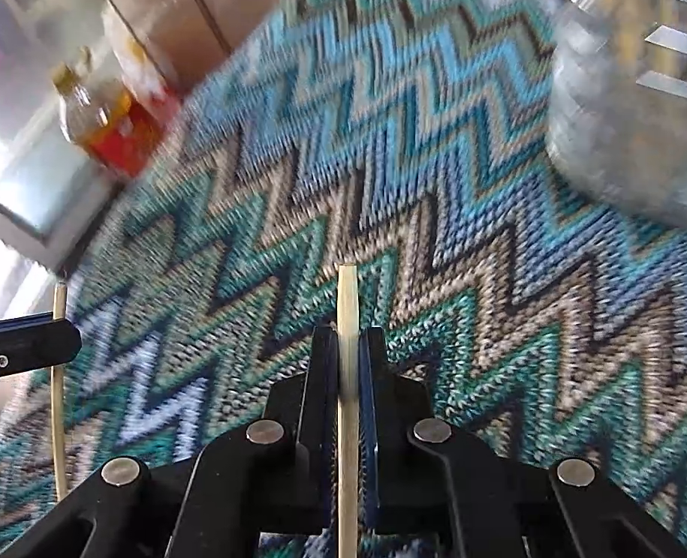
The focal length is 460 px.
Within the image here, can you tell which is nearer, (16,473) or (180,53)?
(16,473)

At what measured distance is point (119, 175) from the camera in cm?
85.7

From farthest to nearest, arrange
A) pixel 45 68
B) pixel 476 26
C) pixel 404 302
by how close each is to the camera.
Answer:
1. pixel 45 68
2. pixel 476 26
3. pixel 404 302

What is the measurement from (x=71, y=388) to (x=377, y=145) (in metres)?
0.223

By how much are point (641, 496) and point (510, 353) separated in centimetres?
8.5

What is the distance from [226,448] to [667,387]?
0.564 ft

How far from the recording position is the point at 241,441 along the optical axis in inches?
2.77

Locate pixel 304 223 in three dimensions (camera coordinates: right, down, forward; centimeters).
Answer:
(-1.9, -2.8, 22.9)

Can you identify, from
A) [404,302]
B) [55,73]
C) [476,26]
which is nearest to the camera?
[404,302]

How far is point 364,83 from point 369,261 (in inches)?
4.49

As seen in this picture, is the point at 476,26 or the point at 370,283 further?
the point at 476,26

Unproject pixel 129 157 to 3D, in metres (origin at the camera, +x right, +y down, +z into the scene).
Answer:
(-0.417, -0.227, 0.809)

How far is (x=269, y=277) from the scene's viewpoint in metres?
0.224

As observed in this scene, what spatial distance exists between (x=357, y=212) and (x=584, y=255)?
10.9cm

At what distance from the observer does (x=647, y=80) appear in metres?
0.122

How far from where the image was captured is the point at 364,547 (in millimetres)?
164

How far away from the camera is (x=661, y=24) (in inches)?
4.11

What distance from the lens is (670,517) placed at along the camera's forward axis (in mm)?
132

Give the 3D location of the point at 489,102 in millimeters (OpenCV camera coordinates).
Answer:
(78, -93, 226)

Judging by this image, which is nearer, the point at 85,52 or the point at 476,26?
the point at 476,26

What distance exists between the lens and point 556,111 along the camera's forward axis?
17.5 centimetres

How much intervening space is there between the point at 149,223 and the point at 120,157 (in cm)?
65.7

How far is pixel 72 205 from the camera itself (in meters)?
0.956
